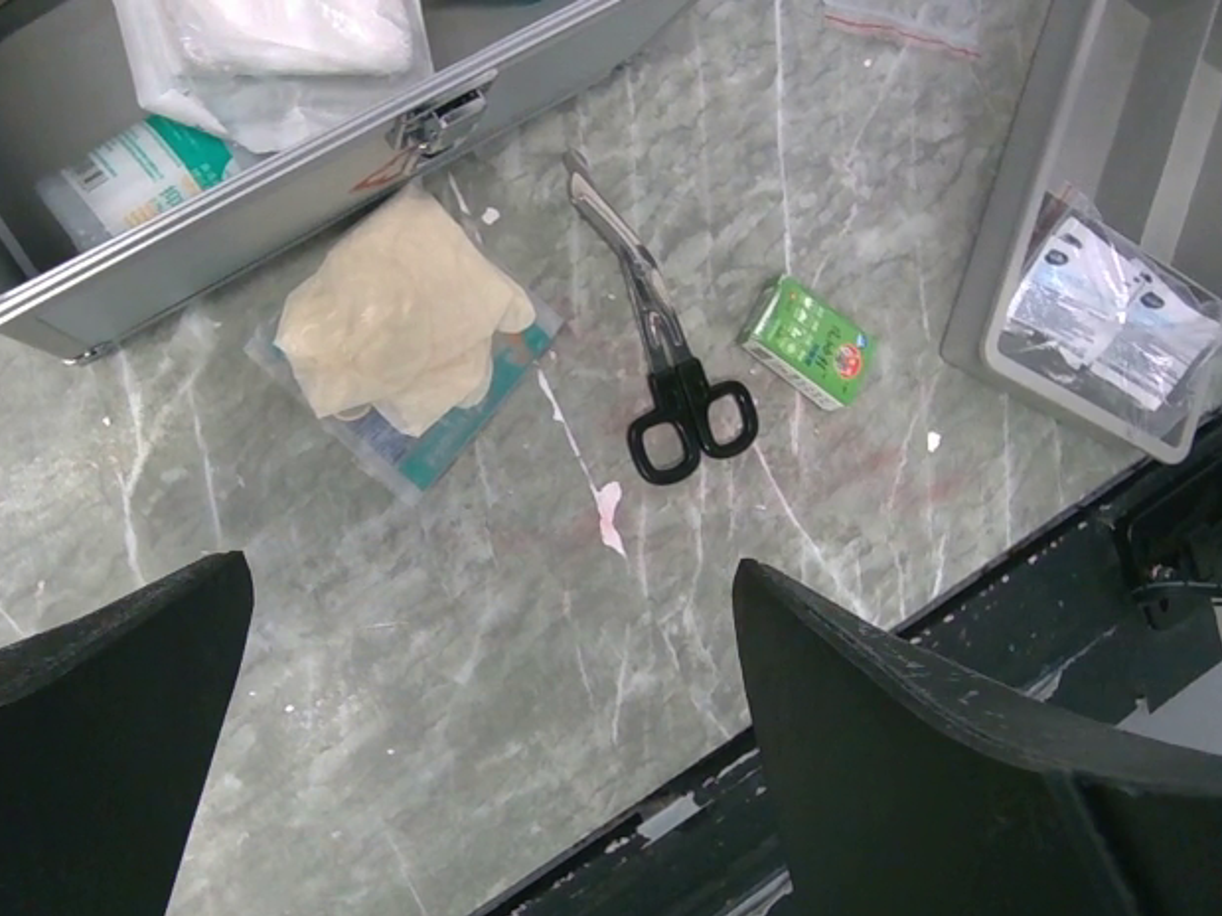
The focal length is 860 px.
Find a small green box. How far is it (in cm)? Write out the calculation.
Location: (800, 336)
Edges: (785, 377), (836, 309)
Span in pixels = sqrt((836 - 785)^2 + (377 - 309)^2) = 85 px
Actual span: about 3.8 cm
Distance from the camera = focal length * actual span / span in pixels = 860 * 3.8 / 85 = 38.4 cm
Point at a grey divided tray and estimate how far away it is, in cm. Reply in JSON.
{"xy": [1149, 119], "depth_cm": 42.8}
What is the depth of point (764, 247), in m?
0.382
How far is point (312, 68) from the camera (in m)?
0.250
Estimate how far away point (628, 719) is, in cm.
37.3
